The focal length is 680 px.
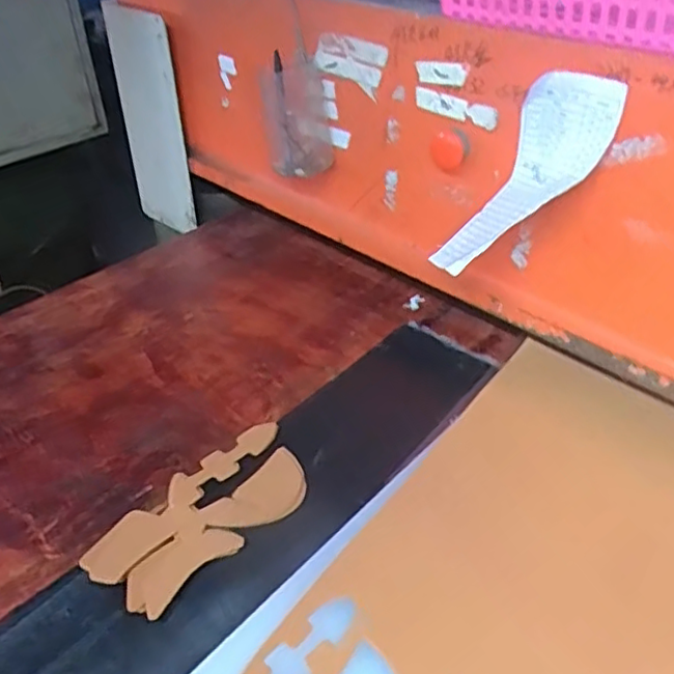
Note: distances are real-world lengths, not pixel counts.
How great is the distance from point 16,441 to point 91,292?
0.892ft

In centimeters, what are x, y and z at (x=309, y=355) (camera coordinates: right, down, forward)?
(-3.2, 2.1, 77.9)

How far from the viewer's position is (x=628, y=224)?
565 millimetres

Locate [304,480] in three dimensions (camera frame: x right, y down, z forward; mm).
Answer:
(-30, 132, 621)

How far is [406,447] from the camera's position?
0.624 metres

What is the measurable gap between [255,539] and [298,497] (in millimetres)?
54

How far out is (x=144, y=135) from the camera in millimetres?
1065

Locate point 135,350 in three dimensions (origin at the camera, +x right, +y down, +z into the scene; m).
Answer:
(-0.239, 0.017, 0.802)

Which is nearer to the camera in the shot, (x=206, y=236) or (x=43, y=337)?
(x=43, y=337)

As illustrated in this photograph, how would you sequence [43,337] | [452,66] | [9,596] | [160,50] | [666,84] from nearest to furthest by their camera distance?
[666,84] → [9,596] → [452,66] → [43,337] → [160,50]

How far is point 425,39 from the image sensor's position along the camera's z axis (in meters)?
0.641

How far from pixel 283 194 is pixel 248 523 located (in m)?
0.430

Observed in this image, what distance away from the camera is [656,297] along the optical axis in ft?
1.885

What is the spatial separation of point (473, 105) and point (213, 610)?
0.497m

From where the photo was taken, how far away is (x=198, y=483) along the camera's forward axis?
626 millimetres

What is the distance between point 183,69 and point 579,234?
2.149 feet

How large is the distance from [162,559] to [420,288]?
0.462 metres

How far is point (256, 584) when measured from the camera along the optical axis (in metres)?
0.532

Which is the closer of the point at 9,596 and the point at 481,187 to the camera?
the point at 9,596

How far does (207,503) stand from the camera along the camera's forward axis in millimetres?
609

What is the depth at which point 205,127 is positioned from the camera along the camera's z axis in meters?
0.986

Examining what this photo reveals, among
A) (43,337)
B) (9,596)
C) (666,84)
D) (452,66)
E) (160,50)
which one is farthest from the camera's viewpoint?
(160,50)

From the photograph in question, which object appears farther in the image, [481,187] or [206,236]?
[206,236]
